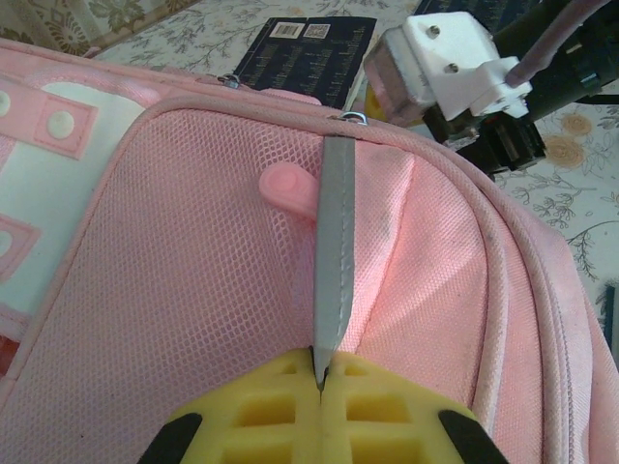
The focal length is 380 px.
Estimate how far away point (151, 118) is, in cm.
14.2
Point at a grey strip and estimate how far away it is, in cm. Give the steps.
Position in the image: (334, 265)
Opposite edges: (314, 263), (353, 263)
Size in the image = 353 - 314 = 39 px
True size: about 1.1 cm
Distance from the camera = focal length * true size / size in the image = 380 * 1.1 / 39 = 10.7 cm
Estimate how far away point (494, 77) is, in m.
0.149
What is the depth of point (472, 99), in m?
0.157
